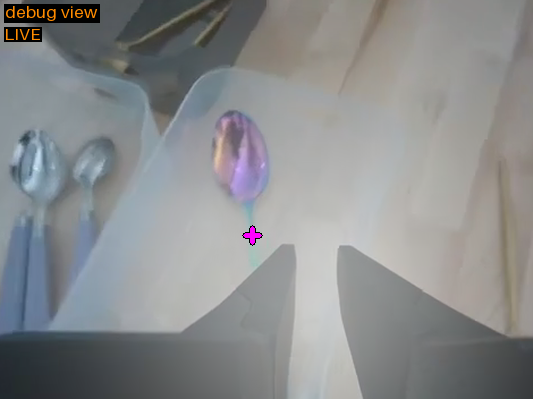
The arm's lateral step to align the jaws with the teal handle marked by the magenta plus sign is 1.5 inches to the left.
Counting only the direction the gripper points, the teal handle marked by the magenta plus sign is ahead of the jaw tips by 6.2 inches.
